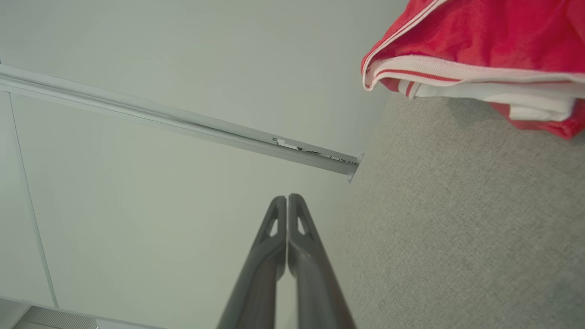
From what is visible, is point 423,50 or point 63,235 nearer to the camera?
point 423,50

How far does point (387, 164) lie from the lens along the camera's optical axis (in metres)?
0.328

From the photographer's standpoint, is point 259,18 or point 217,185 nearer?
point 259,18

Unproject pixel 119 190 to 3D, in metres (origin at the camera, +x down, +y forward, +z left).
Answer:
(0.087, 0.812, 0.580)

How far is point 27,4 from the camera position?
573 mm

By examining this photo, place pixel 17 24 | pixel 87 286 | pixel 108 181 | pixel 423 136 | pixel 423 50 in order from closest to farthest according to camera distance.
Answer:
pixel 423 50, pixel 423 136, pixel 17 24, pixel 108 181, pixel 87 286

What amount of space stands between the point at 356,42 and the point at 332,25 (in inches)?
2.78

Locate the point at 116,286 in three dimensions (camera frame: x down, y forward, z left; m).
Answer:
(0.525, 1.010, 0.757)

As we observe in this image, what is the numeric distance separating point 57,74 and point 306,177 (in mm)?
750

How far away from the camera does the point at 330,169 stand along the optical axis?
79.2 cm

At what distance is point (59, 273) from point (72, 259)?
0.219 ft

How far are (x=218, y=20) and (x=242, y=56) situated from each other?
93 mm

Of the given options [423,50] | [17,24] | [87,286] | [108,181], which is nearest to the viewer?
[423,50]

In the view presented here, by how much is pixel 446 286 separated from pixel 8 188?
1268mm

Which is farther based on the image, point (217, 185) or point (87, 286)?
point (87, 286)

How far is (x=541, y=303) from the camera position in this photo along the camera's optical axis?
0.419ft

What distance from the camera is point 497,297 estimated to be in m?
0.149

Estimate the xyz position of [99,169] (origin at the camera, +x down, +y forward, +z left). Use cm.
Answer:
(1.4, 77.9, 62.2)

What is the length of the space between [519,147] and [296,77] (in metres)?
0.560

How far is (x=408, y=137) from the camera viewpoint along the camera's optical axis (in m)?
0.296

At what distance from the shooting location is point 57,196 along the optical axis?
2.693ft

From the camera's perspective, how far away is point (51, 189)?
0.808 metres

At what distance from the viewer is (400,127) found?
1.064 feet
